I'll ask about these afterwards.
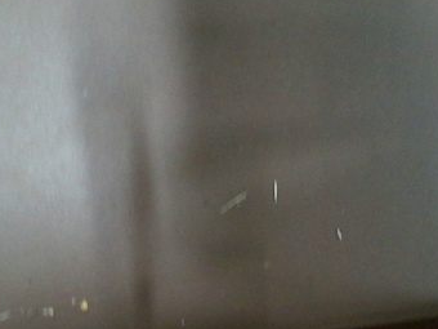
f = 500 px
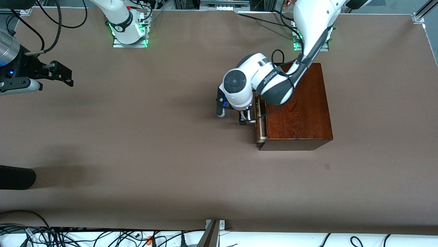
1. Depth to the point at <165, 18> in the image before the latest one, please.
24.8 cm
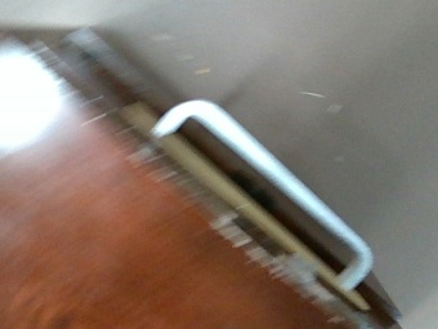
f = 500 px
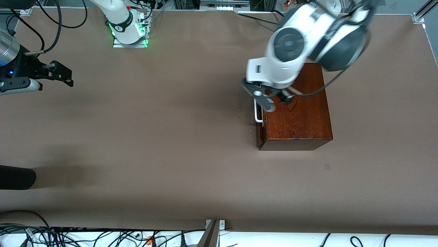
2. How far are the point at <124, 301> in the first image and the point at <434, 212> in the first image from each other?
18.7 cm
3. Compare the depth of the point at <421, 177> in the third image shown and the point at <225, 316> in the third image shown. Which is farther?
the point at <421, 177> in the third image shown
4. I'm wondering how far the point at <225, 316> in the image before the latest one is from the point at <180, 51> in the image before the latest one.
24.9 cm
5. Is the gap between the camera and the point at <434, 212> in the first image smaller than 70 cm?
yes
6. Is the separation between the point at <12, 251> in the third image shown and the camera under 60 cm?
yes
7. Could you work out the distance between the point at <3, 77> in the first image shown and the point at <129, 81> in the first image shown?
6.0 cm
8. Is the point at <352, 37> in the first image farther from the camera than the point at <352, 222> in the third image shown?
no
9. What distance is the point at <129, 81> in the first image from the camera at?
25.2 cm
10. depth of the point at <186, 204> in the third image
25.2 cm
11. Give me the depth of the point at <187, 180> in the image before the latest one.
26.2 cm
